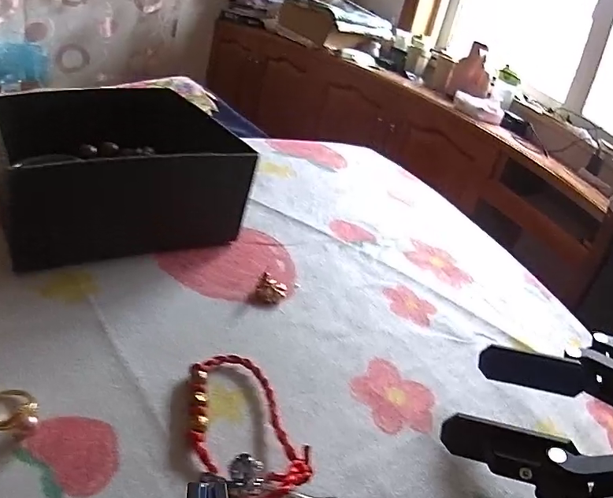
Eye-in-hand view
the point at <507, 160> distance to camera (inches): 50.7
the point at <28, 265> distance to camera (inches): 8.1
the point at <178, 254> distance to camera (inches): 10.1
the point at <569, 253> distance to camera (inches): 46.3
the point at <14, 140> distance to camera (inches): 10.7
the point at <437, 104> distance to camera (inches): 56.0
